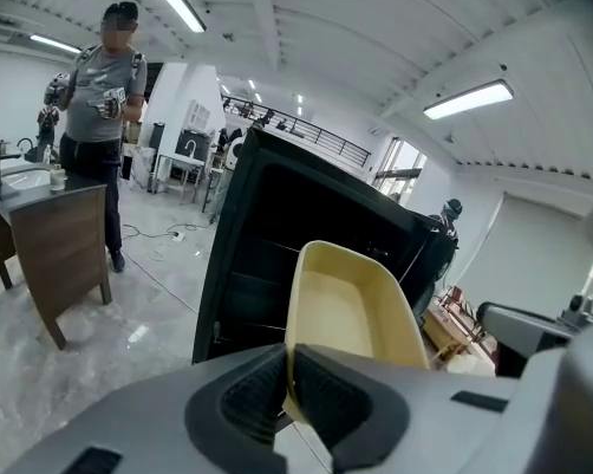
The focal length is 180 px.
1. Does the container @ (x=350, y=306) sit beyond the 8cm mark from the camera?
Yes.
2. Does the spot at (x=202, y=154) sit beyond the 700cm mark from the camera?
No.
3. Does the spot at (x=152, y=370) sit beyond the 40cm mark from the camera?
Yes.
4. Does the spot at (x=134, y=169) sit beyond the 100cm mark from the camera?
Yes.
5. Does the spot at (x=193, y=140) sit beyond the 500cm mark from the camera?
No.
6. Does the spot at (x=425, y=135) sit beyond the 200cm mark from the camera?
Yes.
